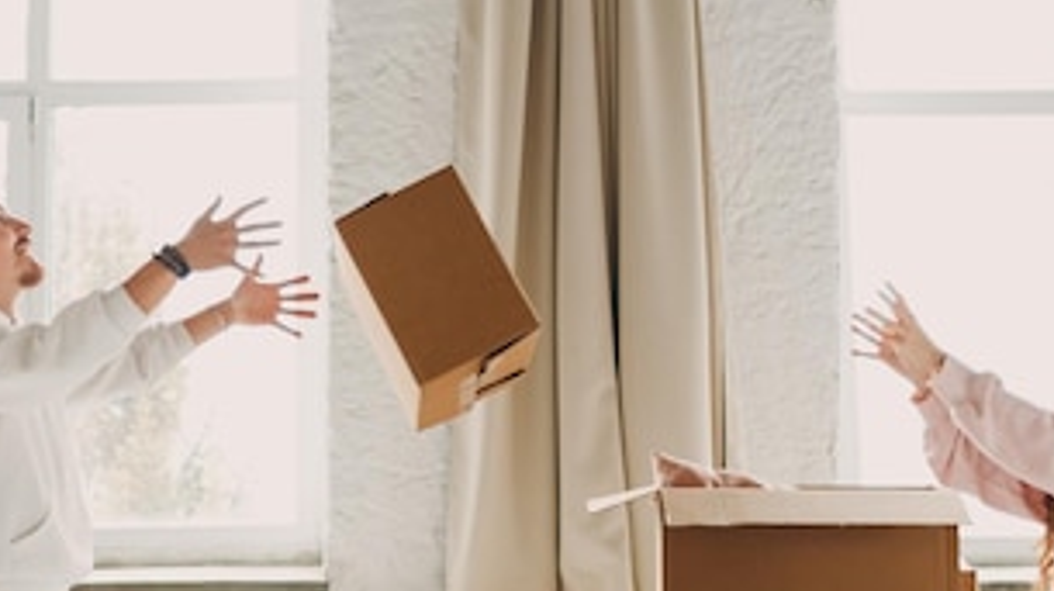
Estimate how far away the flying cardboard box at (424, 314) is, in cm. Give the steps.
Opposite edges: (386, 191), (486, 398)
Physical span: about 32.5 cm
Apparent span = sqrt((486 - 386)^2 + (398 - 191)^2) = 230 px
Focal length: about 1650 px
Distance from the camera = focal length * physical span / apparent span = 1650 * 32.5 / 230 = 233.2 cm
